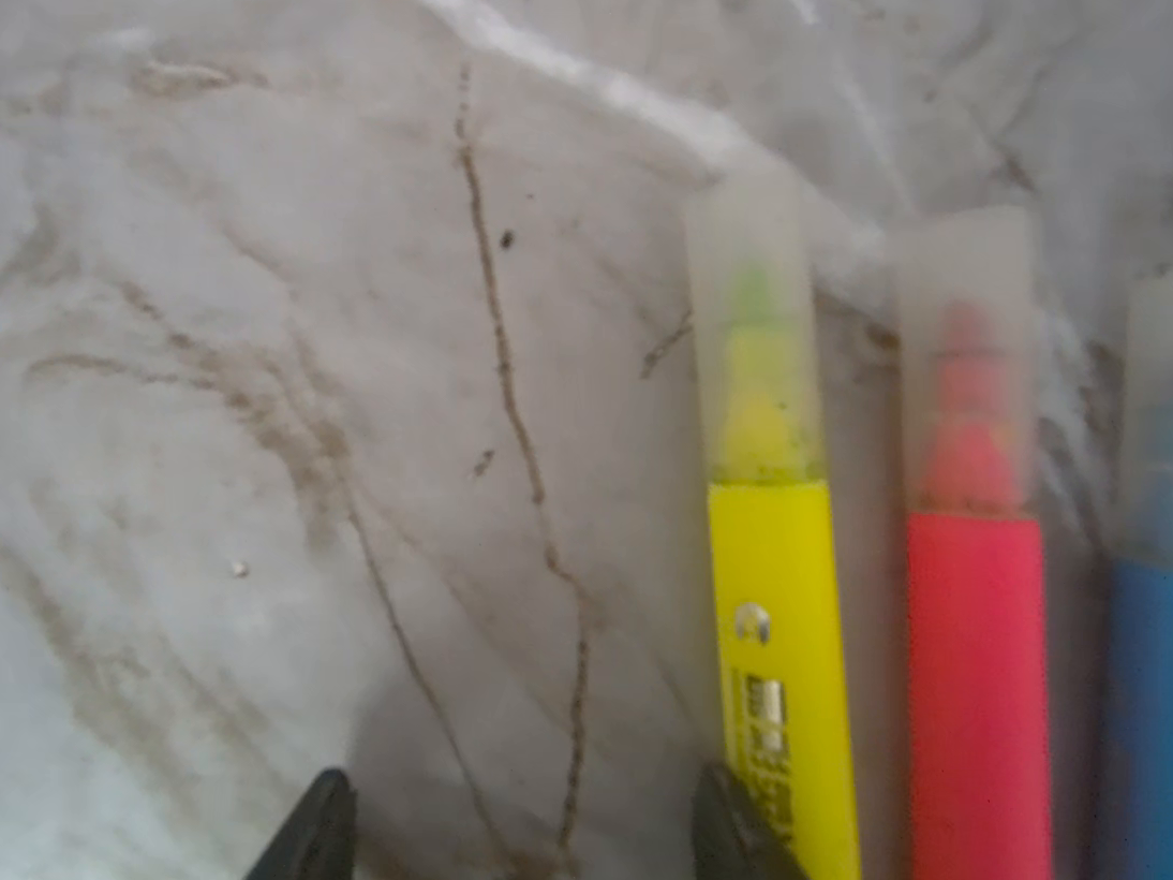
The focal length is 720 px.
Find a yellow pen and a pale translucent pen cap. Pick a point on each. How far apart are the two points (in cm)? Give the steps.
Yellow pen: pixel (782, 563), depth ≈ 8.8 cm
Pale translucent pen cap: pixel (967, 259), depth ≈ 10.1 cm
Gap across the image ≈ 4.8 cm
Depth gap = 10.1 − 8.8 = 1.3 cm
Total distance = √(gap across the image² + depth gap²) = √(4.8² + 1.3²) = 5.0 cm
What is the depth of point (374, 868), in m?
0.098
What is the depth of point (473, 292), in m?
0.100
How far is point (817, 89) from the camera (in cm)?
10.2
